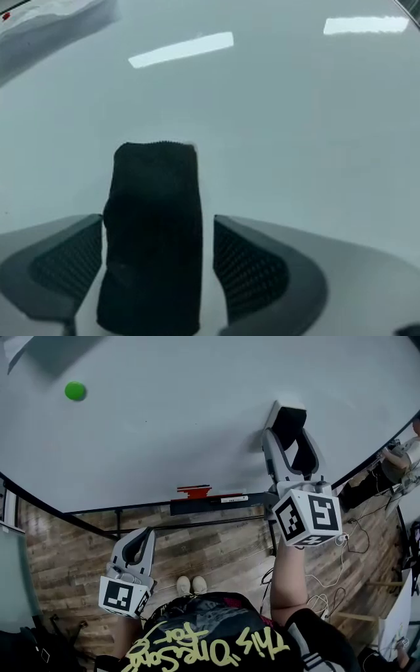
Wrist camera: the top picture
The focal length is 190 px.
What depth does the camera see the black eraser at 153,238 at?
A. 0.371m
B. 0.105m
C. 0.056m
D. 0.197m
B. 0.105m
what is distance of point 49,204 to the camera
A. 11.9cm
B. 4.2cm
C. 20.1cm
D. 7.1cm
A. 11.9cm
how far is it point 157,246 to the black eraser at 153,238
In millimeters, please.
5mm
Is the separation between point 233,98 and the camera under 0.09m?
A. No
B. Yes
A. No
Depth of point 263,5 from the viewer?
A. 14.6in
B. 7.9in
B. 7.9in
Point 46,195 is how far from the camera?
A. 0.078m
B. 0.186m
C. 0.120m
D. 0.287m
C. 0.120m
